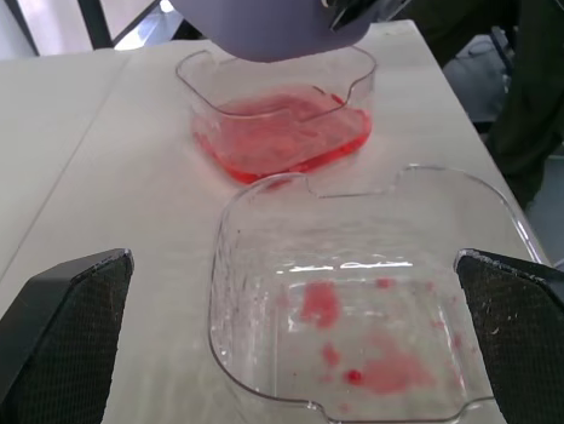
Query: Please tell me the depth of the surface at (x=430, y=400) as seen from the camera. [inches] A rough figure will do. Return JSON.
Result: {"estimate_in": 9}
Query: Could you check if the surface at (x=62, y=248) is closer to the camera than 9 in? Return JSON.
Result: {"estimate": false}
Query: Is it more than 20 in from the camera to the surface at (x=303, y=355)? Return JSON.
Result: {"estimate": false}
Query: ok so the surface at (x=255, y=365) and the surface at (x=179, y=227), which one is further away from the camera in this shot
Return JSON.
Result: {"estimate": "surface at (x=179, y=227)"}
